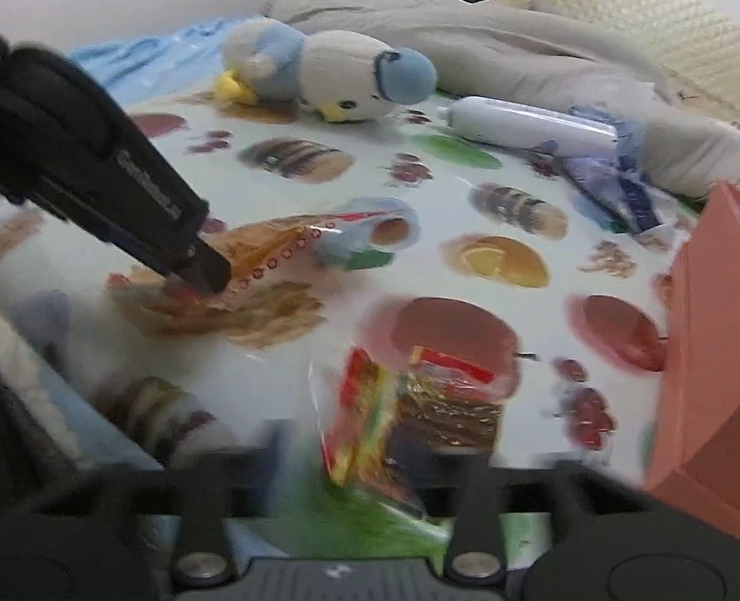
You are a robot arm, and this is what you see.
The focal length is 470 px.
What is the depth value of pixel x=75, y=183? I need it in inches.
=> Approximately 4.3 inches
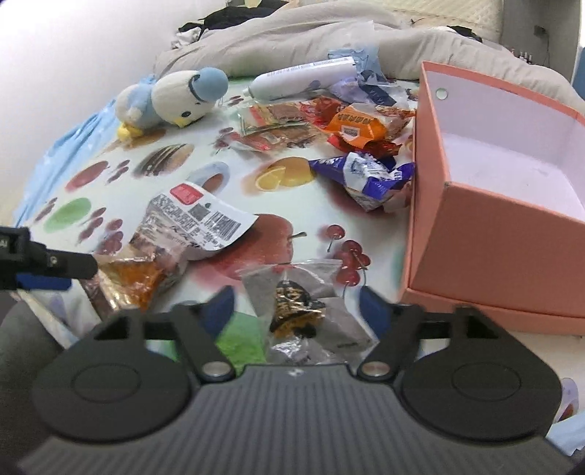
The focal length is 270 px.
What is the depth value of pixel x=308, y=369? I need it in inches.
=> Approximately 2.2 inches
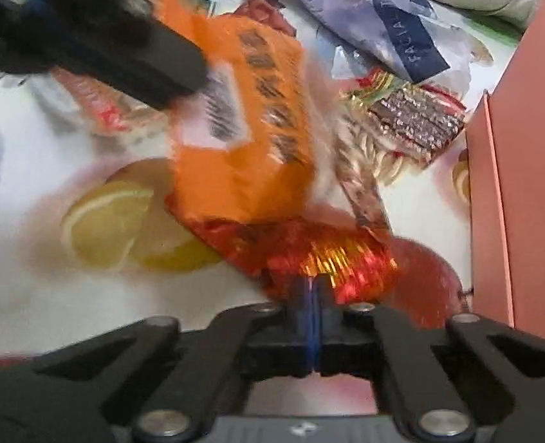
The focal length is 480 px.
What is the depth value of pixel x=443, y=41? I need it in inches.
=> Approximately 12.9 inches
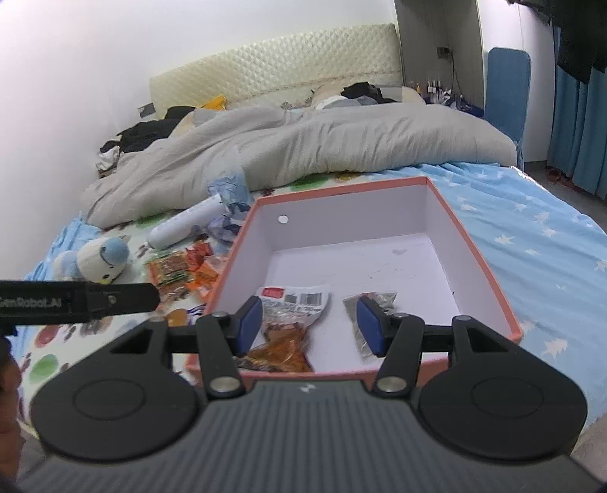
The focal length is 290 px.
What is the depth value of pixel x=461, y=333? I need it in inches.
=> Approximately 3.0 inches
